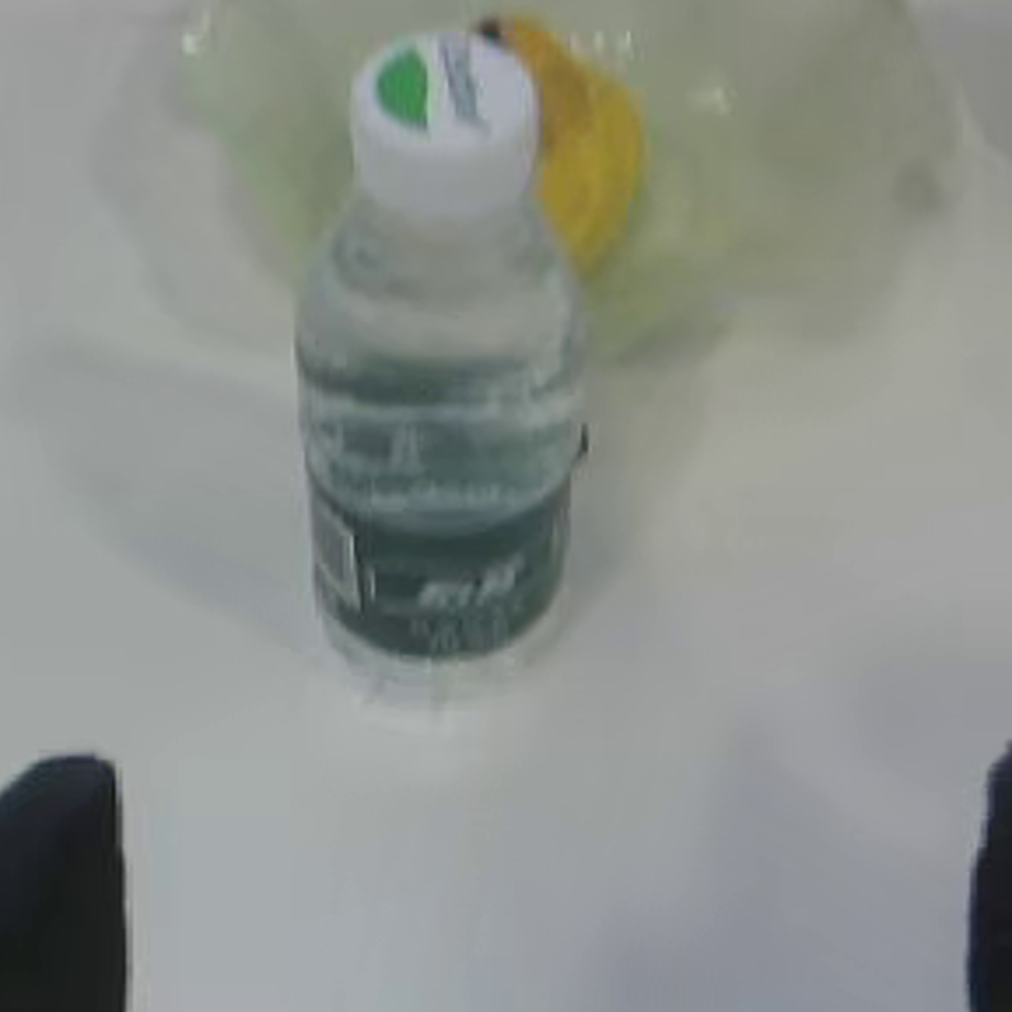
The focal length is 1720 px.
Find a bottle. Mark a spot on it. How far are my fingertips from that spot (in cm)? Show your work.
Where the fingertips would meet: at (549, 874), depth ≈ 12.0 cm
Bottle: at (439, 306), depth ≈ 31.1 cm
Forward = object depth − fingertip depth = 31.1 − 12.0 = 19.1 cm
Right of the fingertips ≈ -1.6 cm
Down from the fingertips ≈ -5.2 cm
Distance = √(forward² + right² + down²) = √(19.1² + (-1.6)² + (-5.2)²) = 19.9 cm
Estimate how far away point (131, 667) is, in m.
0.419
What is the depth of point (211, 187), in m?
0.524
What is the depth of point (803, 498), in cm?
46.1
